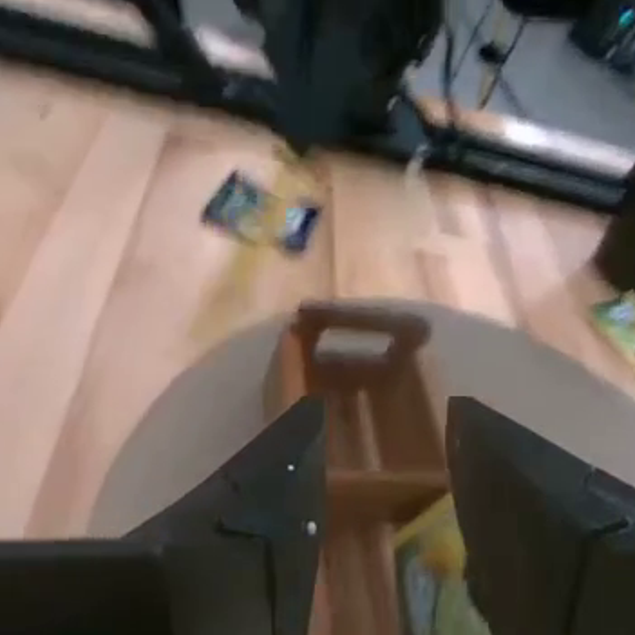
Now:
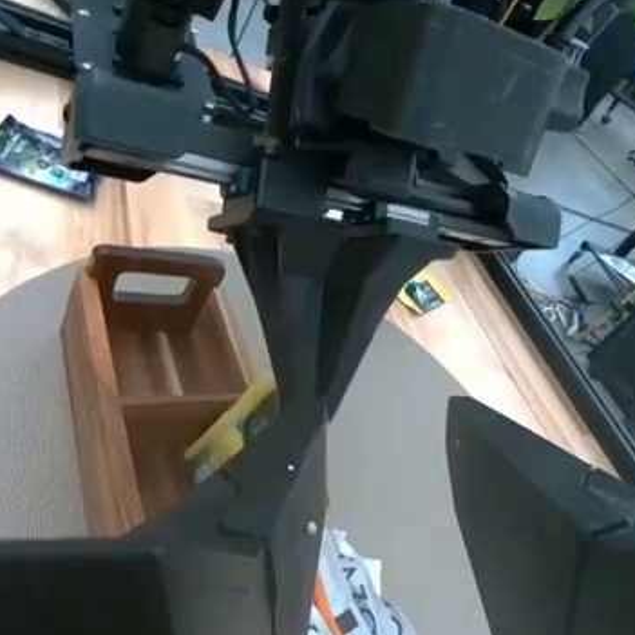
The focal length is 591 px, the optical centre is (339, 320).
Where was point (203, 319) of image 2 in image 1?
[405, 384]
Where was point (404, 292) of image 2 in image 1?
[634, 353]
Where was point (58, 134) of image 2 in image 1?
[276, 188]
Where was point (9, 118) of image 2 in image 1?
[233, 175]
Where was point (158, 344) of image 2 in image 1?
[358, 411]
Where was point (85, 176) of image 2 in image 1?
[297, 228]
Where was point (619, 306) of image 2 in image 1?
out of view
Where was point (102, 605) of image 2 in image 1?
on the gripper
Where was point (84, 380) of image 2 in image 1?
hidden
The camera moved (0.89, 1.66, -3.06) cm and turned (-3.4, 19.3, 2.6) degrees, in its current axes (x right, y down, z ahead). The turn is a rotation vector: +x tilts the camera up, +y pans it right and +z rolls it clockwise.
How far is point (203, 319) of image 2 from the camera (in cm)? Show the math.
Match in image 1: (405, 384)
Lens distortion: small
With the camera's turn undone = (405, 384) rotated by (3.4, -19.3, -2.6) degrees = (206, 351)
Shift in y = 351 − 319 = 32 px
Pixels from centre = 351 − 320 = 31 px
Depth = (focal length × move down − pixels from centre × move ahead) ÷ shift = (591 × 1.66 − 31 × (-3.06)) ÷ 32 = (981.06 − (-94.86)) ÷ 32 = 1075.92 ÷ 32 = 33.6 cm
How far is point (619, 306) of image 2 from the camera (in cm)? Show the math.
Match in image 1: out of view, so can't triangulate
Estimated depth ≈ 274.1 cm
